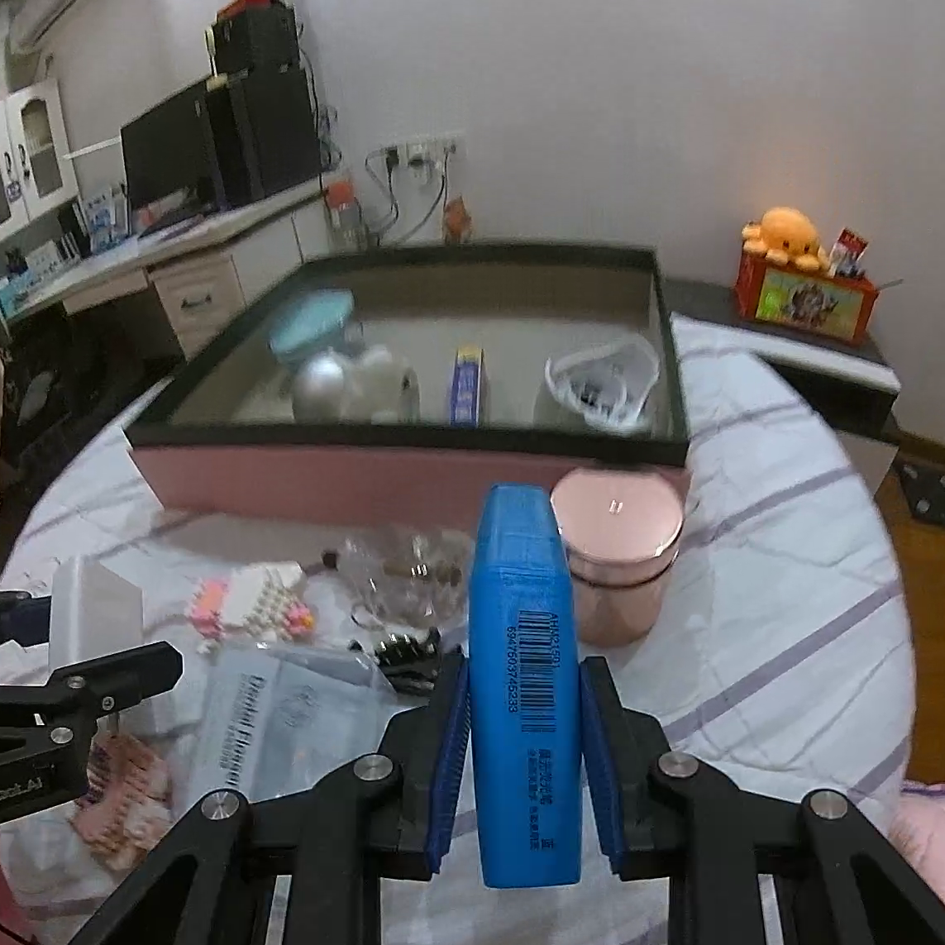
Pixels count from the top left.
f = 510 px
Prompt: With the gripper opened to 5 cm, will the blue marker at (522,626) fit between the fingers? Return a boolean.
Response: true

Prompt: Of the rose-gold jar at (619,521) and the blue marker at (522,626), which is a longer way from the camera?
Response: the rose-gold jar

